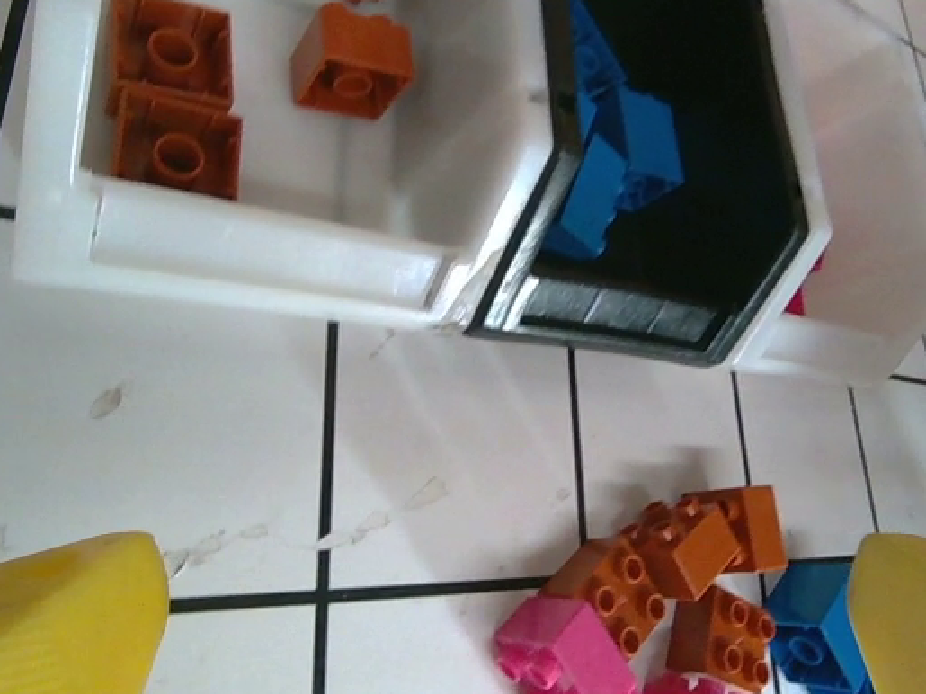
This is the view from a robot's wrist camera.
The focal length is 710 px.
Input: From the camera's view, does the blue brick seen at (815, 653) add to the count of things on the gripper's right side?
[A] no [B] yes
Output: [B]
Input: To stack the blue brick seen at (815, 653) on top of the pink lego seen at (556, 649), which way across the picture must the blue brick seen at (815, 653) be moved, left or right?
[A] left [B] right
Output: [A]
